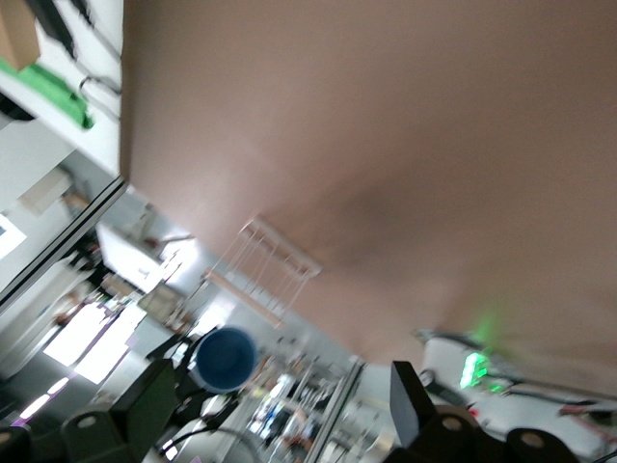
Operator: Work out how far the spot at (x=303, y=259) is from the camera's viewpoint. (Unit: mm)
Robot: 1002
Operator: Compared to the spot at (x=190, y=199), how much farther from the lens is the spot at (x=14, y=156) (mm)?
Robot: 1440
Operator: Does the spot at (x=281, y=242) sit beyond the 2000 millimeters mark from the camera? (yes/no)
Robot: no
